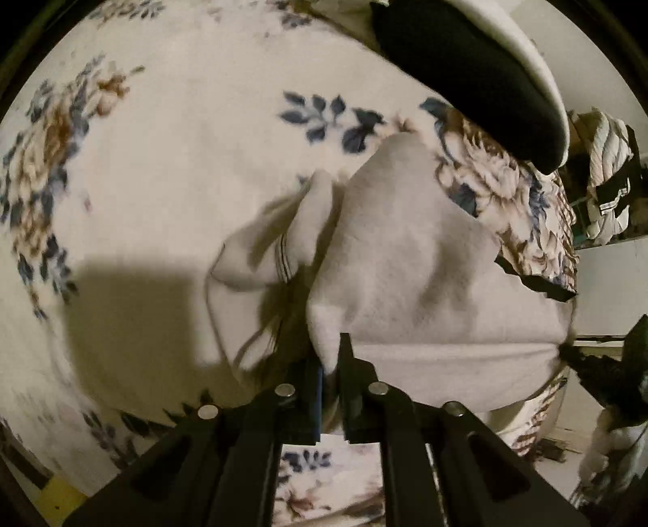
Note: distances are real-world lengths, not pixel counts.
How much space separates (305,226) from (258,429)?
0.108 meters

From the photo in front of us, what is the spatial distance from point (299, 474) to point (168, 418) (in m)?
0.122

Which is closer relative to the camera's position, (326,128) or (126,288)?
(126,288)

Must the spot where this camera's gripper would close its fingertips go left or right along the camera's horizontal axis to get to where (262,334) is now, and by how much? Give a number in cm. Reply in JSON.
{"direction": "left", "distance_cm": 3.5}

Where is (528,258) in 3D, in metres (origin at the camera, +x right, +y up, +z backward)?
(0.263, 0.024, -0.242)

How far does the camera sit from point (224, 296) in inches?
5.27

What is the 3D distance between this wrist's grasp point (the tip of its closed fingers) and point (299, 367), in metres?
0.036

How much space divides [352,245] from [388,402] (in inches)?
3.26

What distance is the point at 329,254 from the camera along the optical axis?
0.130 metres

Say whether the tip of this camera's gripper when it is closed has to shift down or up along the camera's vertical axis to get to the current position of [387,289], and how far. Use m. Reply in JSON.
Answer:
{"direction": "up", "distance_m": 0.027}

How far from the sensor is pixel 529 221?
0.249 m

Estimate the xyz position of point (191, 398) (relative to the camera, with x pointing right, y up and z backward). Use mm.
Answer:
(-80, -73, -120)

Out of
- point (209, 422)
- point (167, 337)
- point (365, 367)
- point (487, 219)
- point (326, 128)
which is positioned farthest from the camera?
point (487, 219)

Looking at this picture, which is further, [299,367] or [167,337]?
[167,337]

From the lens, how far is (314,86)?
0.161 meters

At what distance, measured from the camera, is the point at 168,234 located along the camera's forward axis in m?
0.121

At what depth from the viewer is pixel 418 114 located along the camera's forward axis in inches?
7.72

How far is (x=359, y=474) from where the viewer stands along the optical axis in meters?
0.182

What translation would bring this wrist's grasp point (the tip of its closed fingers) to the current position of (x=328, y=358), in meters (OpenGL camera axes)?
(0.002, 0.000, 0.028)

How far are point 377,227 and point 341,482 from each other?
0.749ft

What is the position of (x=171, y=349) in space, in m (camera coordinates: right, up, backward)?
(-0.087, -0.041, -0.118)

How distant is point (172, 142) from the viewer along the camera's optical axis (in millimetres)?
121

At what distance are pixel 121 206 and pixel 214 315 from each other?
9.1 cm

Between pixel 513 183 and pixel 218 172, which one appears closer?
pixel 218 172

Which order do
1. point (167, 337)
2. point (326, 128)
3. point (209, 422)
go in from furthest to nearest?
point (326, 128)
point (167, 337)
point (209, 422)

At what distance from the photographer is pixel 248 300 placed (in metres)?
0.138

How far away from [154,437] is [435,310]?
0.211 metres
